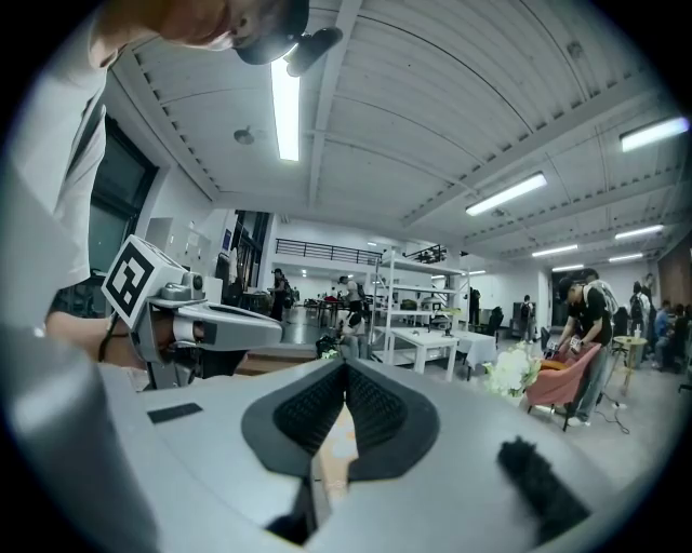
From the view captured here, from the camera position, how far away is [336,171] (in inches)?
83.61

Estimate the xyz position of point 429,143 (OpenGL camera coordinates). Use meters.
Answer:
(0.933, 1.553, -1.441)

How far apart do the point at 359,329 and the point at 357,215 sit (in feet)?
7.420

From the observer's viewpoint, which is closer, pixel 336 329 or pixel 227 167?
pixel 227 167

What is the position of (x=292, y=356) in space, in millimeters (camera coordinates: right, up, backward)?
(-935, -1323, -2477)

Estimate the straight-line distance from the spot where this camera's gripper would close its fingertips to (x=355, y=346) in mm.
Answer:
2877

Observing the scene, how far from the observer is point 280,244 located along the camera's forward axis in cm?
459.3

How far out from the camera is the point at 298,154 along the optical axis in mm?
1397

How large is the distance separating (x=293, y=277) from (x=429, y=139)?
451.5cm

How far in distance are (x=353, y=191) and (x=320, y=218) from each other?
903mm

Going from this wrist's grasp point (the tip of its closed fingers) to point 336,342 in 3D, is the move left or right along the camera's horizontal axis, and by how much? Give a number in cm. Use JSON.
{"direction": "left", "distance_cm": 21.7}

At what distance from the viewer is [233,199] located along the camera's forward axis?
8.478 feet

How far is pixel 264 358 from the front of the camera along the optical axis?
2.342m

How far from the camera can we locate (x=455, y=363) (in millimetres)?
2773

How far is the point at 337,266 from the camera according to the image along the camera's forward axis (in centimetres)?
485.7

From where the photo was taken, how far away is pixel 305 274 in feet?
15.864

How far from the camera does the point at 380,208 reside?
3072mm

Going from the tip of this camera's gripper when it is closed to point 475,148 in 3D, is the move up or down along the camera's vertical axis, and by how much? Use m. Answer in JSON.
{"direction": "up", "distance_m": 1.577}

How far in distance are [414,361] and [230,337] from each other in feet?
10.159

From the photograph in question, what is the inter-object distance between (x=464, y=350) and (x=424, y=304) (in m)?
1.200

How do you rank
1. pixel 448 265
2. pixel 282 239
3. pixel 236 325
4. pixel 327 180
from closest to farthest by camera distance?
pixel 236 325
pixel 327 180
pixel 448 265
pixel 282 239

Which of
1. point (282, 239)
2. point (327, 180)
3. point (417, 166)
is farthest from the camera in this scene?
point (282, 239)

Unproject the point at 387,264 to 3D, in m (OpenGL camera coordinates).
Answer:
(0.711, 0.249, -2.914)

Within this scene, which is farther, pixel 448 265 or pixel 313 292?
pixel 313 292

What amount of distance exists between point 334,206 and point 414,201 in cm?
152.3

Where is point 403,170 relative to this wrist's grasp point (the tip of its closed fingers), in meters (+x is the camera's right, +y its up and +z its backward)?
(0.776, 1.558, -1.860)
